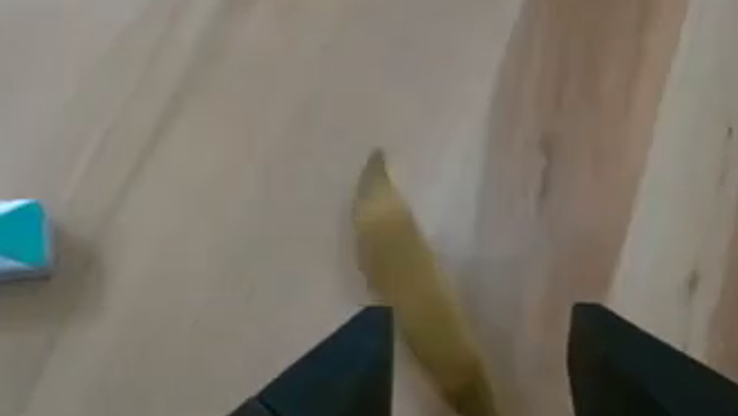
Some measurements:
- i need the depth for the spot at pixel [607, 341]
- about 89 mm
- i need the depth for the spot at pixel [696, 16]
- about 197 mm
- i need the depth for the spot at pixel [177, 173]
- about 168 mm
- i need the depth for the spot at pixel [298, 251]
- about 164 mm
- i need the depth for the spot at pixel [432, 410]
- about 155 mm
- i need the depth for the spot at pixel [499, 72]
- about 185 mm
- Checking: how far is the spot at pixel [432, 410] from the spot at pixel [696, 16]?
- about 132 mm
